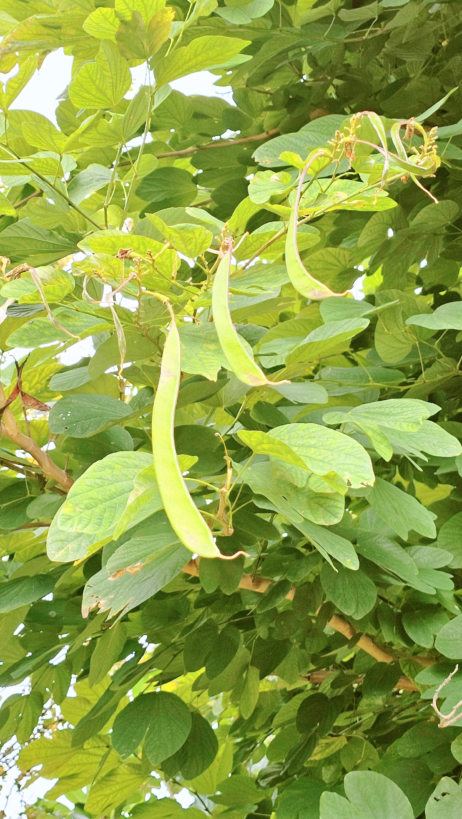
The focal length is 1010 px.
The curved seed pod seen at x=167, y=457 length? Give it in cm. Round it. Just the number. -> 19
